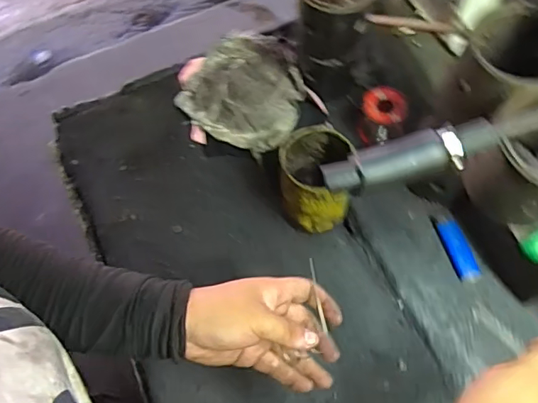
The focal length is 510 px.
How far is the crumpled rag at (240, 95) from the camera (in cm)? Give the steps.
Edge pixels: (291, 45), (210, 134)
True size ≈ 16.0 cm
Size in pixels = √((291 - 210)² + (134 - 45)²) = 120 px
Depth = focal length × true size / size in pixels = 510 × 16.0 / 120 = 68.0 cm
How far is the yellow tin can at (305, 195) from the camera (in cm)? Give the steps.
Edge pixels: (316, 124), (315, 233)
True size ≈ 12.1 cm
Size in pixels = √((316 - 315)² + (233 - 124)²) = 109 px
Depth = focal length × true size / size in pixels = 510 × 12.1 / 109 = 56.6 cm
